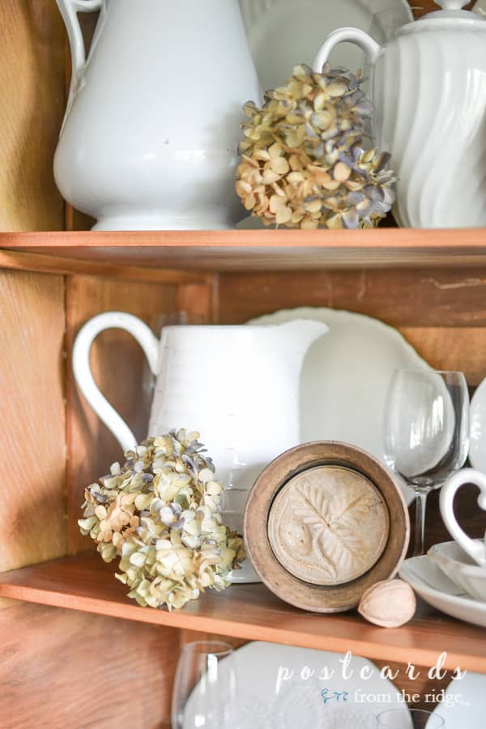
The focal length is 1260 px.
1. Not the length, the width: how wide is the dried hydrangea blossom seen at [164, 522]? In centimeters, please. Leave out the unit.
11.7
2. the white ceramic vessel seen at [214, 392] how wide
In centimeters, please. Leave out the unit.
19.3
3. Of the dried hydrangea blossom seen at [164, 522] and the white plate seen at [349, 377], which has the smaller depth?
dried hydrangea blossom
